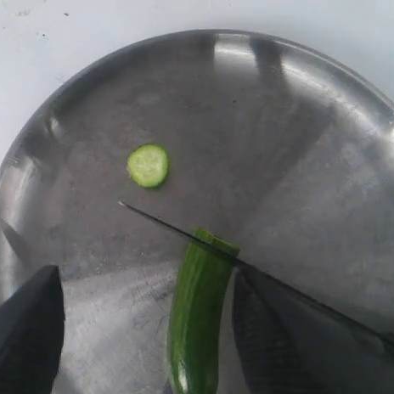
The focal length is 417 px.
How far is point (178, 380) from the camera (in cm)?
19.4
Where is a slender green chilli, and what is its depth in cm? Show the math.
Pixel: (197, 332)
Edges: (170, 314), (220, 321)
Size in the image = √((220 − 170)² + (321 − 314)²) = 50 px
Real size ≈ 2.5 cm
Depth = focal length × real size / size in the image = 417 × 2.5 / 50 = 20.9 cm
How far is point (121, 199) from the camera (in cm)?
23.5
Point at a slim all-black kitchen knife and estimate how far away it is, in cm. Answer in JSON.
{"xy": [161, 222], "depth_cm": 23.2}
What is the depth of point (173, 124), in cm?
24.7
